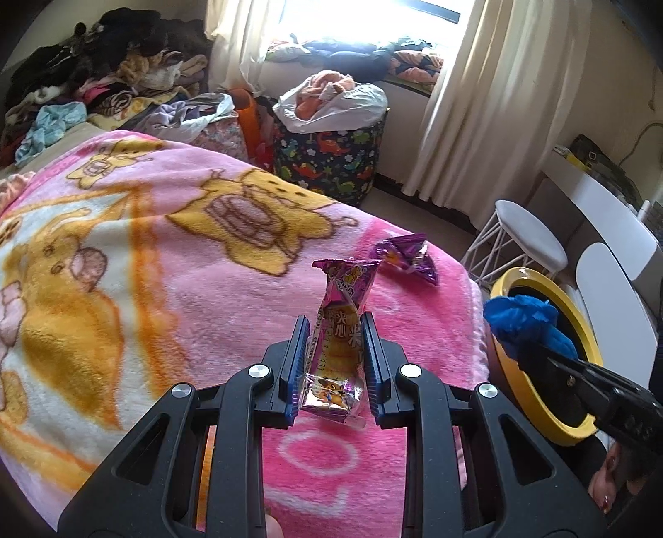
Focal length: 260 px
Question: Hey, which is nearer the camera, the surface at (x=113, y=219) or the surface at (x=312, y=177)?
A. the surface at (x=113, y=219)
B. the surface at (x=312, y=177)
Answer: A

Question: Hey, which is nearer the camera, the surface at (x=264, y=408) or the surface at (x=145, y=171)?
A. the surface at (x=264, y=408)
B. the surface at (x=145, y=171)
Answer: A

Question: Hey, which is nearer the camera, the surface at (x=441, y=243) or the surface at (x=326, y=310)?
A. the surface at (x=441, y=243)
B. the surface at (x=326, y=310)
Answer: B

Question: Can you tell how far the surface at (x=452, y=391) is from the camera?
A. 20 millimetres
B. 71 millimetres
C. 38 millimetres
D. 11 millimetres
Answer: B

